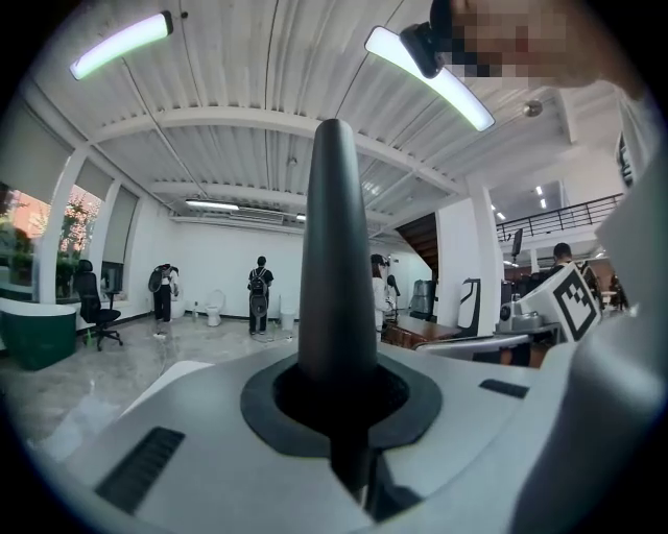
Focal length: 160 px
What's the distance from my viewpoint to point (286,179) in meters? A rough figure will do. Around 2.5 m
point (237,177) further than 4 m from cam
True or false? False
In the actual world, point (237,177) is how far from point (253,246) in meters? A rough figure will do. Around 2.1 m
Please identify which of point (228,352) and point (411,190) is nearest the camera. Point (228,352)
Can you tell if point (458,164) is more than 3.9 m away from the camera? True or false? False
